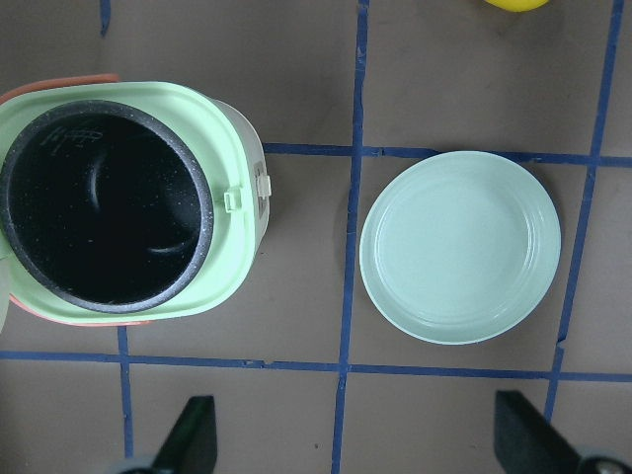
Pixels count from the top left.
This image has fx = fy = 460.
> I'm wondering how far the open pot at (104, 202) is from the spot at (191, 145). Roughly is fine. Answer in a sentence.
I get 16cm.
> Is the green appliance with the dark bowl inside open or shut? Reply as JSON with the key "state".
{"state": "open"}
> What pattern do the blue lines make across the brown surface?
They form a grid of large squares, like tape laid over a table.
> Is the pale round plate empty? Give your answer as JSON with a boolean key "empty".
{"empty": true}
